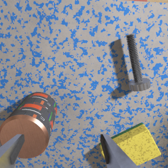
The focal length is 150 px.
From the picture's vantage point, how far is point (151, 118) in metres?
0.337

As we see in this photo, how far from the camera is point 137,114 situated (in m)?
0.334

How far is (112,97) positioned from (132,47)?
0.349ft

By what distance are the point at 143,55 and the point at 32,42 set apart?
21.8 cm

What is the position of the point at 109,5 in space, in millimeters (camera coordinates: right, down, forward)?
(46, -141, 273)

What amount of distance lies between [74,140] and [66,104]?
8.9 centimetres

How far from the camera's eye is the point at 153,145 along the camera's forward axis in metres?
0.319

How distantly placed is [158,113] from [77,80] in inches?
7.46

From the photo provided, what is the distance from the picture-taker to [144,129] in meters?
0.316

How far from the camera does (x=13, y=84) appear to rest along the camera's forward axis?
0.988ft

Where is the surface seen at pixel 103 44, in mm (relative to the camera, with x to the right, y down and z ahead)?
(37, -76, 290)

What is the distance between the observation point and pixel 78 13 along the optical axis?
0.896ft

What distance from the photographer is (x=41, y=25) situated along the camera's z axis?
0.275m

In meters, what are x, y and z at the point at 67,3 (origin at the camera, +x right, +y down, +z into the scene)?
(-0.030, -0.145, 0.268)

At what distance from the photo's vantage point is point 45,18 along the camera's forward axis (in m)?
0.272

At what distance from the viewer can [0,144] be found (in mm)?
337

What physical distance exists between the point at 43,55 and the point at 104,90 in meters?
0.142
